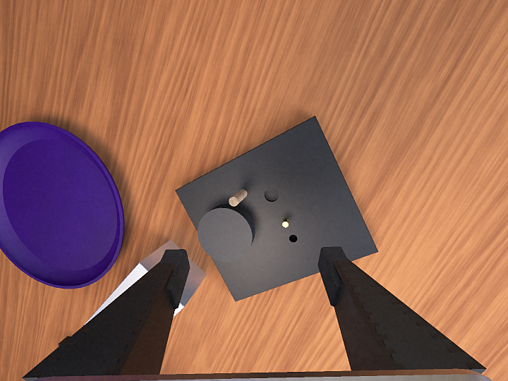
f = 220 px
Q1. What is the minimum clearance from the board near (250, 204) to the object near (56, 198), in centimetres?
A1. 5

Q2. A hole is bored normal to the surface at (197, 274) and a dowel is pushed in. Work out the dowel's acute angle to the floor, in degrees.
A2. 0

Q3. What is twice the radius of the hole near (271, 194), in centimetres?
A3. 1

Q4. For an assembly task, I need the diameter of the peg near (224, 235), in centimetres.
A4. 5

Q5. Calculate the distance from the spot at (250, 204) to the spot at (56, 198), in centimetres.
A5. 20

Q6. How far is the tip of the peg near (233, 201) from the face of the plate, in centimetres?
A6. 3

